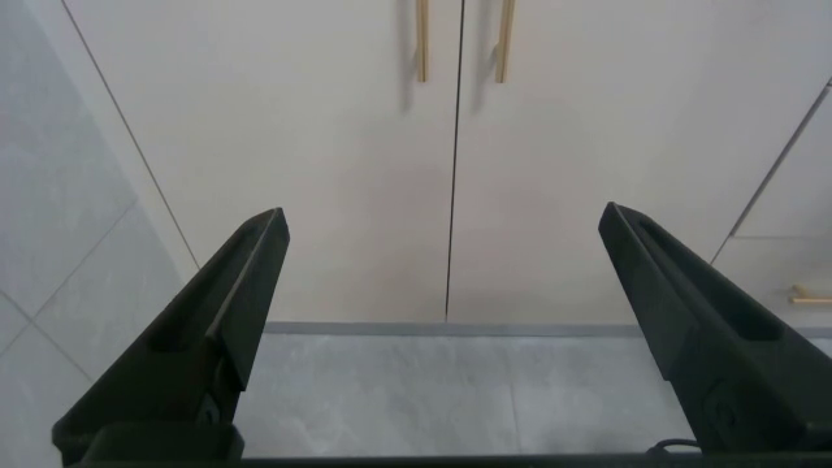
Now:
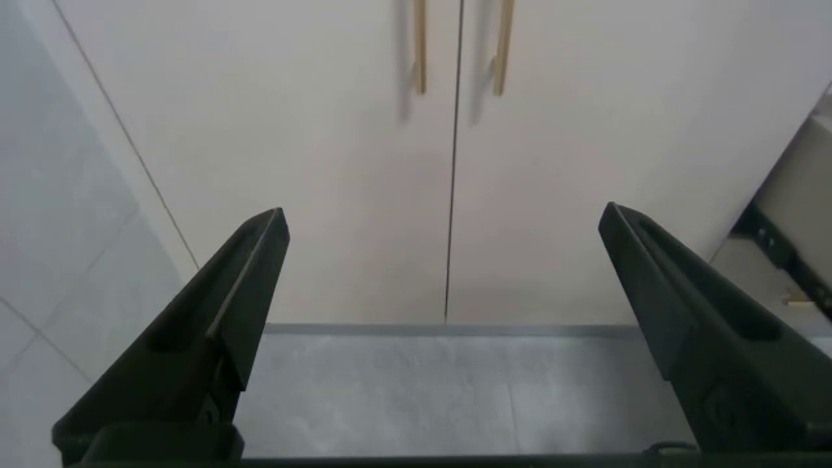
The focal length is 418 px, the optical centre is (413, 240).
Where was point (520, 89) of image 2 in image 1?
[522, 79]
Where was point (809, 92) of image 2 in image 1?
[812, 84]
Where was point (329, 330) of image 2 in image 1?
[328, 330]
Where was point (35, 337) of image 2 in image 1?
[29, 327]
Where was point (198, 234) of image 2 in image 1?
[198, 232]
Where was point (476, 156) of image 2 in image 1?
[477, 149]
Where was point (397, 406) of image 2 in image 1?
[396, 406]
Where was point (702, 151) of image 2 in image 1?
[705, 144]
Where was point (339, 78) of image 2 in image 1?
[341, 68]
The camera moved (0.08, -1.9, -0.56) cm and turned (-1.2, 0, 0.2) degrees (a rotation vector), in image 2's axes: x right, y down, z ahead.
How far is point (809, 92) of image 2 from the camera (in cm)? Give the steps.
Same point in image 1: (812, 84)
Lens distortion: too large to triangulate
Depth by eye ≈ 44.0 cm
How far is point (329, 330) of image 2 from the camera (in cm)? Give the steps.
Same point in image 1: (328, 330)
Lens distortion: small
Corrected for the turn = (328, 330) rotated by (1.2, 0, -0.2) degrees = (329, 321)
Shift in y = 321 - 330 = -9 px, too small to triangulate
Depth by eye ≈ 86.1 cm
